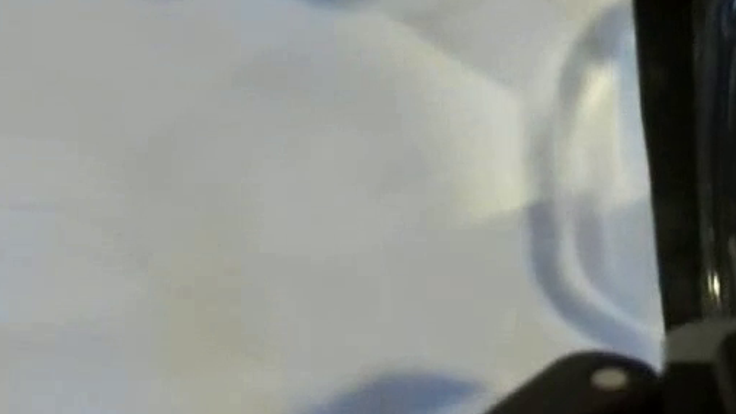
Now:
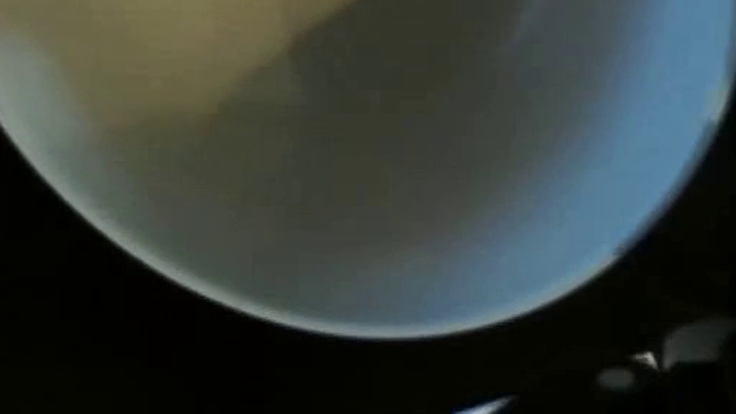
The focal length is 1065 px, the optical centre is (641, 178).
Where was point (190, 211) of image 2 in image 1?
out of view
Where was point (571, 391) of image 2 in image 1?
on the gripper
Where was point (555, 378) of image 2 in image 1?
on the gripper
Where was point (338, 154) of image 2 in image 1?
out of view
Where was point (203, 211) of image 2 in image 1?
out of view
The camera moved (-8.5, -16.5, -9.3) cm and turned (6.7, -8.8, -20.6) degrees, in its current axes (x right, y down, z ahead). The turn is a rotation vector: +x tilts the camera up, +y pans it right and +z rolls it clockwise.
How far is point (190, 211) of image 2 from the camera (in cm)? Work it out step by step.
In image 1: out of view, so can't triangulate
Depth ≈ 18.5 cm
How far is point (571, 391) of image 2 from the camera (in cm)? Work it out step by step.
In image 1: it moves with the camera, so can't triangulate
Depth ≈ 11.8 cm
